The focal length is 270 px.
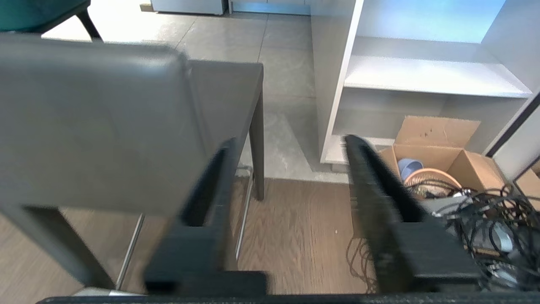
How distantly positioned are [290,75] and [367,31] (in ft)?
2.29

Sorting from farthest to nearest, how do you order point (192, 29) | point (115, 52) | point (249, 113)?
point (192, 29) > point (249, 113) > point (115, 52)

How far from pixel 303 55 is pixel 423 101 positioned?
2.907 feet

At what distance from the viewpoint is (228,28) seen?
212.0 centimetres

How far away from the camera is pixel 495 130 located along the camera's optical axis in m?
0.90

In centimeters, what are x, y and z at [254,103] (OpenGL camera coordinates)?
(-3.2, 10.5, -57.4)

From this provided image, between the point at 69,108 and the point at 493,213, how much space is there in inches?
33.33

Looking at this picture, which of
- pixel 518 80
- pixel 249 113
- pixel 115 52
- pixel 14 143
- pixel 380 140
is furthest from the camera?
pixel 380 140

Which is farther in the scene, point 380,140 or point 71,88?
point 380,140

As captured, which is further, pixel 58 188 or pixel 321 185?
pixel 321 185

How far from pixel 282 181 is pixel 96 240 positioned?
697mm

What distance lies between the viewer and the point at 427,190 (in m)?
0.93

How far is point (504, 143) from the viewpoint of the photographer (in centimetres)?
89.2

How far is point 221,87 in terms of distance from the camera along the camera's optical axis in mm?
571

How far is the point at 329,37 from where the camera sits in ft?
3.40

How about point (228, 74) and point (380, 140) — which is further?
point (380, 140)

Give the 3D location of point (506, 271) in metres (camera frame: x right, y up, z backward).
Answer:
(0.496, -0.249, -0.558)

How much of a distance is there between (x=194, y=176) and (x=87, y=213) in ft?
3.01

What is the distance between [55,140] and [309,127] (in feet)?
3.70

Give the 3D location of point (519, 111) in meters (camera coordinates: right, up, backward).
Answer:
(0.764, 0.126, -0.812)

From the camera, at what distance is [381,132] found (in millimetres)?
1154

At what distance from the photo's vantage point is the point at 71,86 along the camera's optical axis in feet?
0.78

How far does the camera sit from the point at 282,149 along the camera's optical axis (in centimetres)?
122.7
